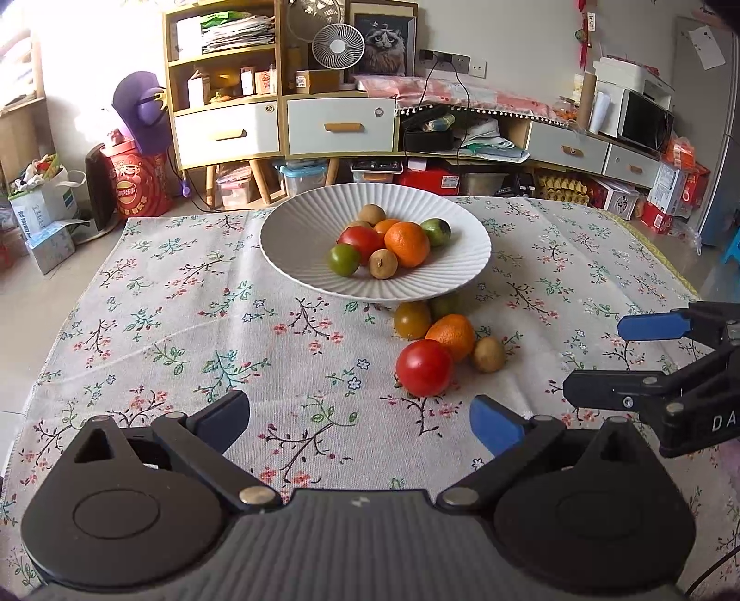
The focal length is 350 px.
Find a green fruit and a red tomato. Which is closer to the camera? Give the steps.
Green fruit: pixel (342, 257), depth ~ 27.8 cm
Red tomato: pixel (425, 366), depth ~ 20.3 cm
Depths: 20.3 < 27.8
Answer: red tomato
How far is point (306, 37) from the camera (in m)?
0.93
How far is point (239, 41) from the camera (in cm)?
75.7
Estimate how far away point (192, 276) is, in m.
0.31
